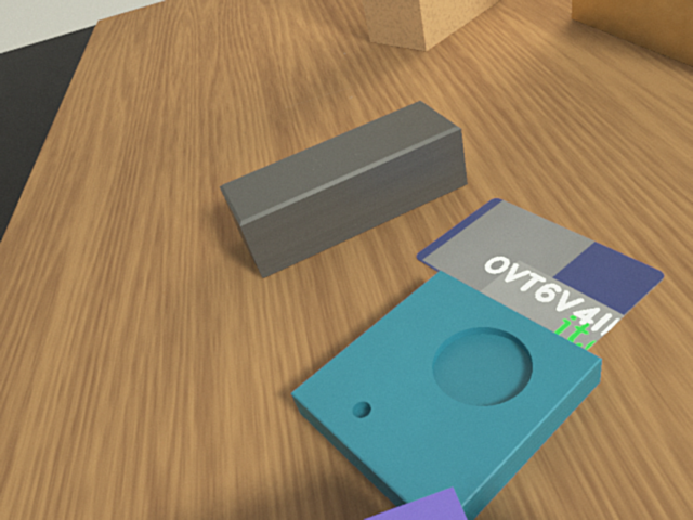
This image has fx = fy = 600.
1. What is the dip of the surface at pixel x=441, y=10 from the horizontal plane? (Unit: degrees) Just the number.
90
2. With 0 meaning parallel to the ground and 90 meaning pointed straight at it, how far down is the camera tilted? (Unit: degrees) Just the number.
40
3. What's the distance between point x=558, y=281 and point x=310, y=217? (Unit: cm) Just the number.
11.0
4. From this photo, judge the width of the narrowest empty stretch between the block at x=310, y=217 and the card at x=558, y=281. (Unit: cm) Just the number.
1.8
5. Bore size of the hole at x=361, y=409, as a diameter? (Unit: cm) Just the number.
0.6
